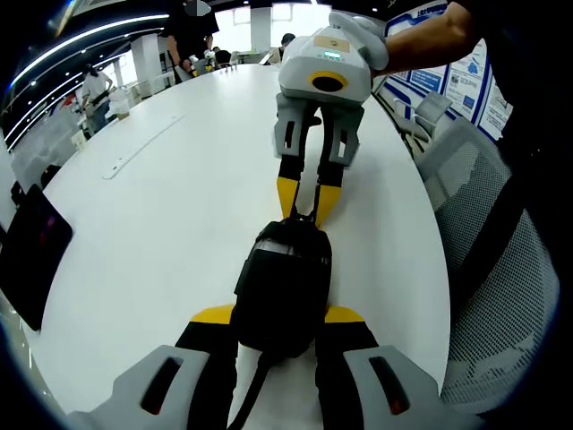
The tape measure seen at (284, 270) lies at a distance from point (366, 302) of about 4.7 inches.
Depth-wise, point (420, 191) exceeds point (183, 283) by 3.8 inches.
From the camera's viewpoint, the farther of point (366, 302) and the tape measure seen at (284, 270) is point (366, 302).
